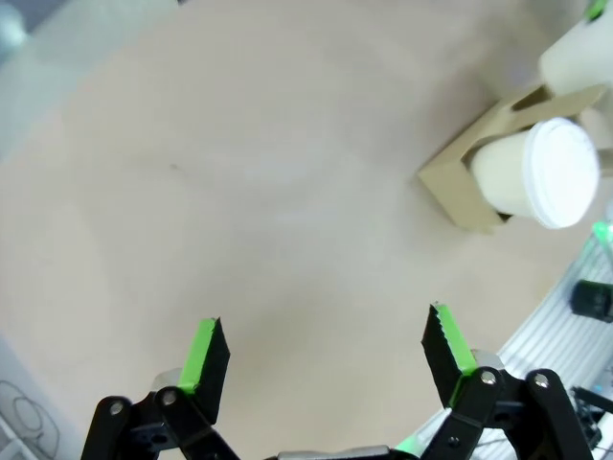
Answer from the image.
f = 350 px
Question: Please determine whether pixel (163,439) is closer to the camera than pixel (95,18).
[1] Yes
[2] No
Answer: 1

Question: Please determine whether pixel (577,108) is closer to the camera than pixel (315,320).
[1] Yes
[2] No
Answer: 1

Question: how far away is pixel (95,18) from pixel (79,309)
[1] 17.1 cm
[2] 36.8 cm
[3] 8.0 cm
Answer: 2

Question: What's the camera depth reading for pixel (79,309)?
[1] 96.2 cm
[2] 67.7 cm
[3] 47.6 cm
[4] 33.5 cm
Answer: 4

